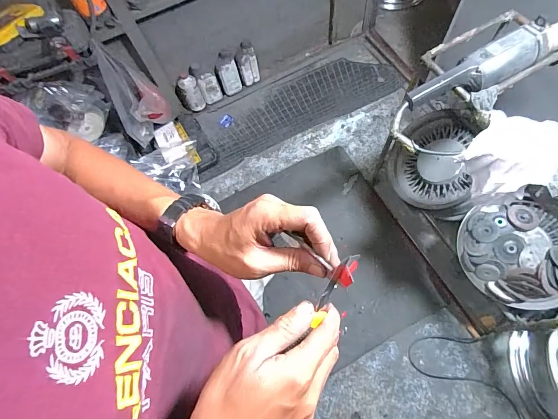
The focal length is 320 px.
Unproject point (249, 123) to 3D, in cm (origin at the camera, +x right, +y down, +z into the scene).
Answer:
(-13.4, -41.3, 151.9)

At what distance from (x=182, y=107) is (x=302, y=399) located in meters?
1.420

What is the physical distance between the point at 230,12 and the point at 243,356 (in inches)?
53.46

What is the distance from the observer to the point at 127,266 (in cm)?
27.5

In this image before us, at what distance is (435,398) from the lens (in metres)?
1.052

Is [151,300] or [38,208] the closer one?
[38,208]

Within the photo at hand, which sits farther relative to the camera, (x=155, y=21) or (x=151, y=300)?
(x=155, y=21)

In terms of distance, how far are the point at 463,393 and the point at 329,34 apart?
160.7cm

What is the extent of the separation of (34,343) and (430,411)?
3.938 ft

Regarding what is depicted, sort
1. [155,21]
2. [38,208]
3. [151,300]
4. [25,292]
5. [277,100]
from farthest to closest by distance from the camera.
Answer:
[277,100] → [155,21] → [151,300] → [38,208] → [25,292]

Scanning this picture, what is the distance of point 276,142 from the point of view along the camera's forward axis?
1486 mm

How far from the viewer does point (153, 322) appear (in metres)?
0.297

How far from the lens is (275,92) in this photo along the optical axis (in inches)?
61.36

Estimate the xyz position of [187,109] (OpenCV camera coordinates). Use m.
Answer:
(-0.409, -0.461, 1.473)

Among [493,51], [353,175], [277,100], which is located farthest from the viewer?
[277,100]

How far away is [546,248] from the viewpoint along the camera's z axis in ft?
2.946

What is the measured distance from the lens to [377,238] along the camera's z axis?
1280 millimetres

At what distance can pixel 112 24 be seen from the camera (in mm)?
1085

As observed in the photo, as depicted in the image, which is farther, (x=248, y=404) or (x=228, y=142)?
(x=228, y=142)

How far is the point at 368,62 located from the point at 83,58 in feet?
4.040

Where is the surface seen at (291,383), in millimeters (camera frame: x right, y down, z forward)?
(10, 127, 243)

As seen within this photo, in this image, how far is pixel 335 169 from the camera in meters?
1.388

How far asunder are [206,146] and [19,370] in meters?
1.273
